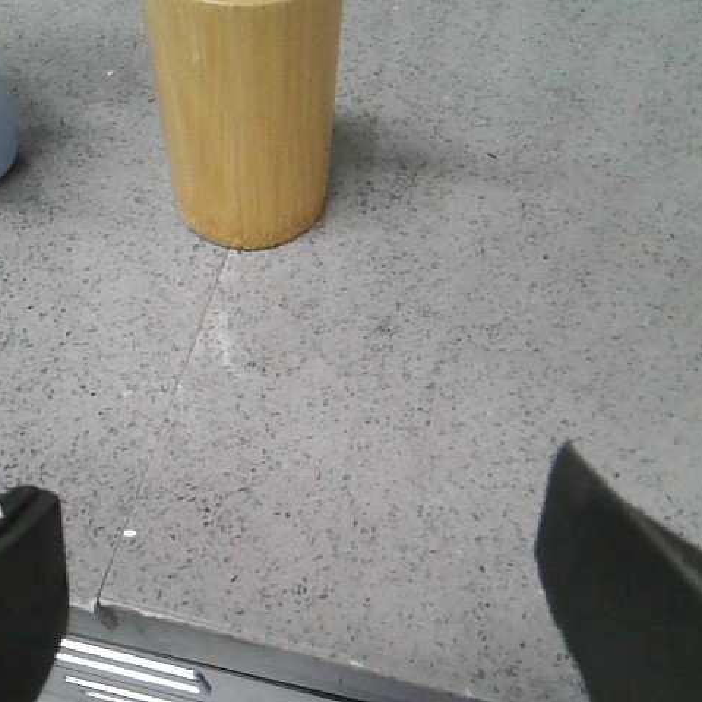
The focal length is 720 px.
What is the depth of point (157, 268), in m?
0.355
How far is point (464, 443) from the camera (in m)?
0.301
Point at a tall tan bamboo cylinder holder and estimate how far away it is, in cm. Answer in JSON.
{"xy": [244, 66], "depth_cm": 27.4}
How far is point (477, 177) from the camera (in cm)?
39.1
